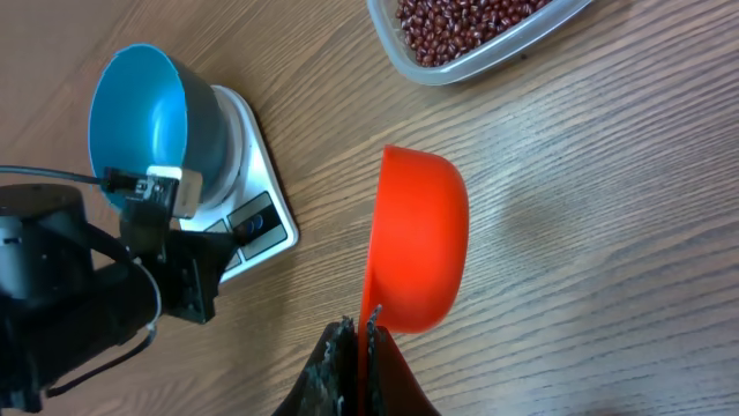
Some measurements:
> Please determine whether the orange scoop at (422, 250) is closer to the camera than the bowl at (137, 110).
yes
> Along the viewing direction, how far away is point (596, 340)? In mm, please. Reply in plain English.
Judging by eye, point (596, 340) is 268 mm from the camera.
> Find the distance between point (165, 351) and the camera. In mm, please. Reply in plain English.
The image puts point (165, 351) at a depth of 505 mm.
